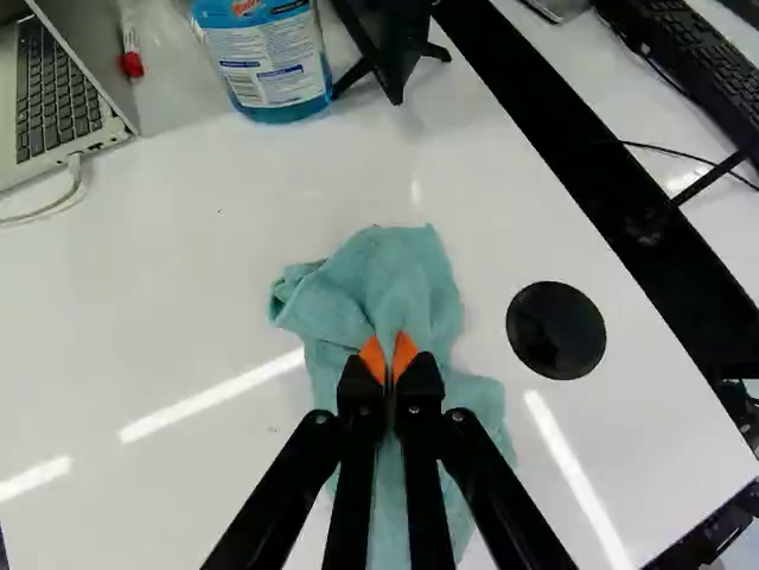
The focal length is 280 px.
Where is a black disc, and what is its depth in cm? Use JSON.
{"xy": [555, 330], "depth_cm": 25.4}
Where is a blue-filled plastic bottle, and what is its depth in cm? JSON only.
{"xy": [267, 61], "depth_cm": 25.5}
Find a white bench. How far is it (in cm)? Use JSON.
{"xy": [167, 285], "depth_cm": 26.5}
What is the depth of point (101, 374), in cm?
24.1
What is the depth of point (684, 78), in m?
0.322
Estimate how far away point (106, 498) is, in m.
0.214
